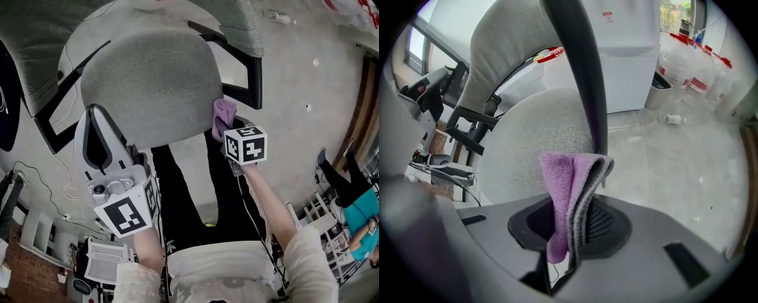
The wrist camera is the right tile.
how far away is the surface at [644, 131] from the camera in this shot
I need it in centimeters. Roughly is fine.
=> ~48cm
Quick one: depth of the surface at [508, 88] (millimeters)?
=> ~738mm
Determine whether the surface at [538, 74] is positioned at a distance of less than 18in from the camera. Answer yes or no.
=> No
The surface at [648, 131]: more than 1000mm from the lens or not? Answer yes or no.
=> No
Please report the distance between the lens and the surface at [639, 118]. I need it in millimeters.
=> ~514mm
